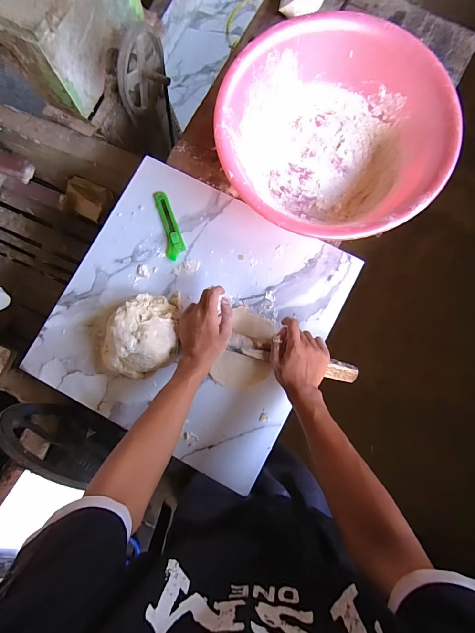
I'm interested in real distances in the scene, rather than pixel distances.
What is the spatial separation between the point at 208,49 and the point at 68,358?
1792mm

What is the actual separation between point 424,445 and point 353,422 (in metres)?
0.560

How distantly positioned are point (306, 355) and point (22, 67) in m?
0.961

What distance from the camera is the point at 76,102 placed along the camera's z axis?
0.817 metres

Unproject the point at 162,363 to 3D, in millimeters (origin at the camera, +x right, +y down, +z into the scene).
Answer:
(-133, 82, 560)

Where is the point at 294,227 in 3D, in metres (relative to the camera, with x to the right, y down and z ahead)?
(0.094, -0.148, 0.532)

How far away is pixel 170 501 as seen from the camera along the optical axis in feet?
2.371

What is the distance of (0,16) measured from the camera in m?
0.632

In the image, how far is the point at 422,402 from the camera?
1.797 m

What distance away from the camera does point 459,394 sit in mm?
1657

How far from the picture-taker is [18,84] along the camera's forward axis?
1.405m

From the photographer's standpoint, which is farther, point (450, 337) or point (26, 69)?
point (450, 337)

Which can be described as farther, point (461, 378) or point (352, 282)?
point (461, 378)

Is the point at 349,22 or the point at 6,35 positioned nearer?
the point at 349,22

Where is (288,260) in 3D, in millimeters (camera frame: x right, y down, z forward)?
(100, -109, 628)

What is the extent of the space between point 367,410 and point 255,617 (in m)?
1.358

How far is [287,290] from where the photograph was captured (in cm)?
62.0

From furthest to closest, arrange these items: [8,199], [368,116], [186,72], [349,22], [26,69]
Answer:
[186,72] → [8,199] → [26,69] → [368,116] → [349,22]

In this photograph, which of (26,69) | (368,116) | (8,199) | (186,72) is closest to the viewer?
(368,116)

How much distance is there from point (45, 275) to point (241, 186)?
81.7 cm

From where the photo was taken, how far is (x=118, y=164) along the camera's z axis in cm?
99.3

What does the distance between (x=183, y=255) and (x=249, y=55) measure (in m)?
0.372

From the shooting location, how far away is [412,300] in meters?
1.832
